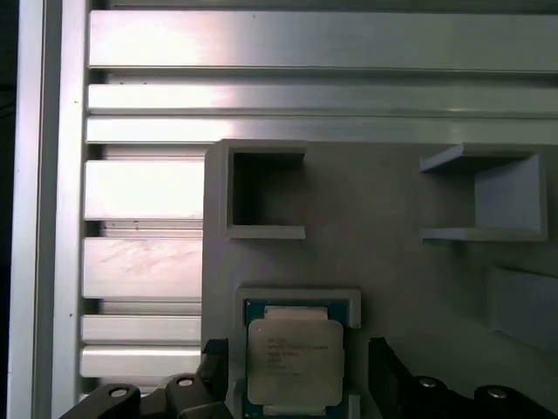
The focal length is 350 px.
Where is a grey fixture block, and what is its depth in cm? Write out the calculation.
Position in the image: (508, 174)
Opposite edges: (483, 146), (483, 241)
Size in pixels = 241 - 146 = 95 px
Physical size ≈ 3.7 cm
Depth = focal length * physical size / size in pixels = 350 * 3.7 / 95 = 13.6 cm
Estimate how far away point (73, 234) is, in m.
0.177
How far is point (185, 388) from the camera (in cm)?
10.1
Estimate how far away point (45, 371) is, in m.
0.175
